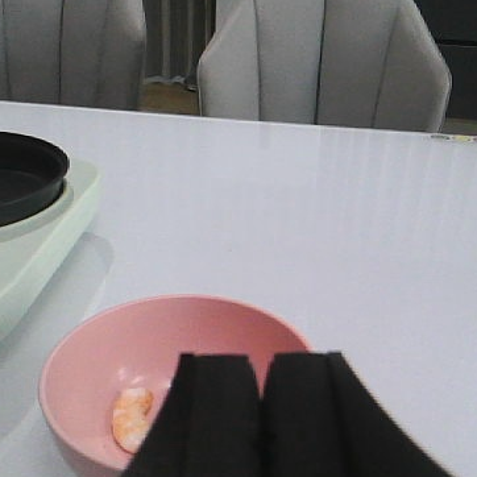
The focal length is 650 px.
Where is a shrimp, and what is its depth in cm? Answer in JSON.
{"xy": [132, 417], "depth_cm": 34.6}
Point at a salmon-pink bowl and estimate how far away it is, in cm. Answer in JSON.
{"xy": [96, 366], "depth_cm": 34.7}
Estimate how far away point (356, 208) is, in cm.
66.9
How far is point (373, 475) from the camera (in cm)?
7.8
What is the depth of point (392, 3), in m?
1.316
